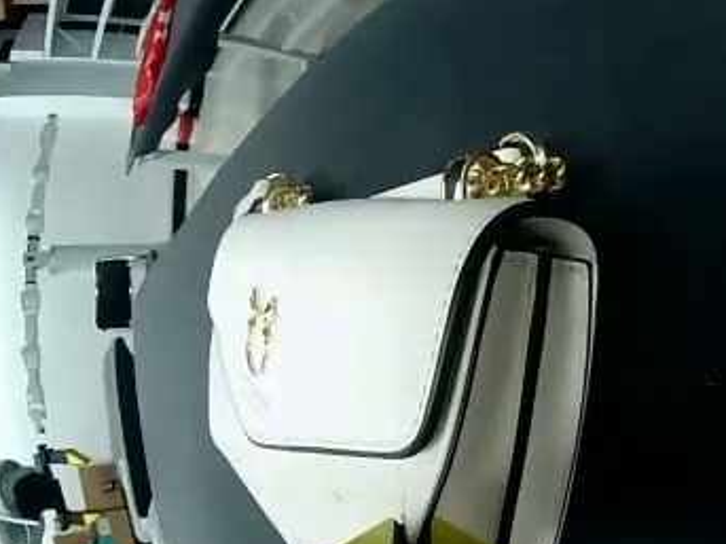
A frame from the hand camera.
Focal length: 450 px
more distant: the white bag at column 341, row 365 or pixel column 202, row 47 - pixel column 202, row 47
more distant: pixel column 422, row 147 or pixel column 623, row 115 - pixel column 422, row 147
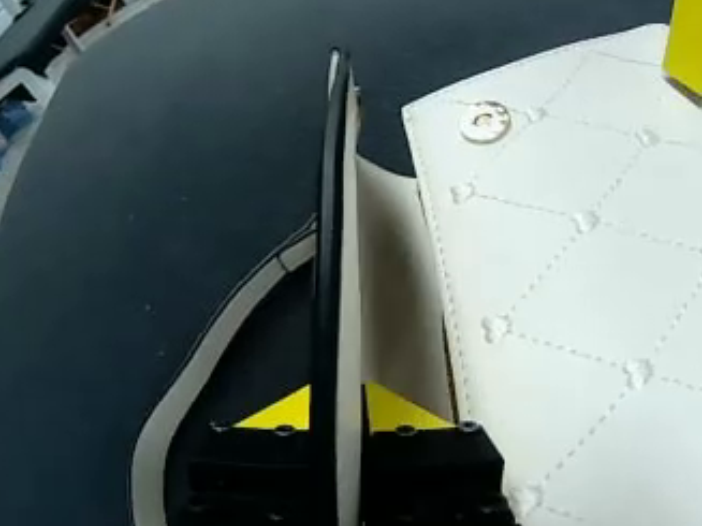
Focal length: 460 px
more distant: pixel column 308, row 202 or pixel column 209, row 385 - pixel column 308, row 202
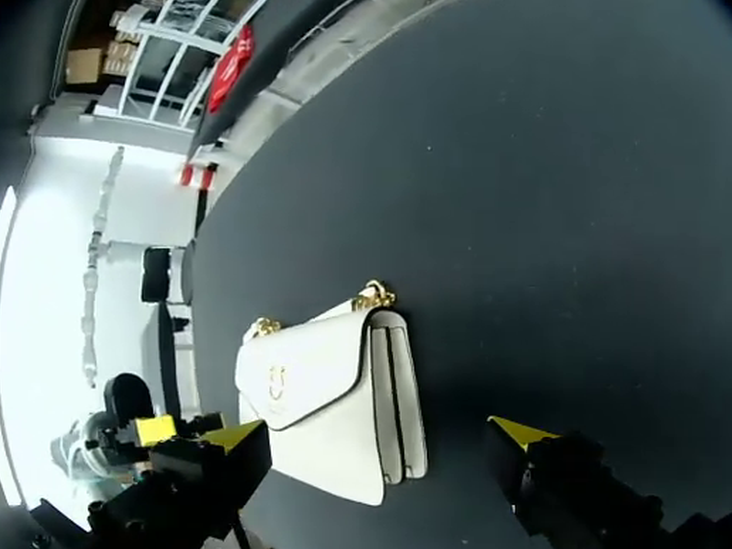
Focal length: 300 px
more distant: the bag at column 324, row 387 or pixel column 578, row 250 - the bag at column 324, row 387
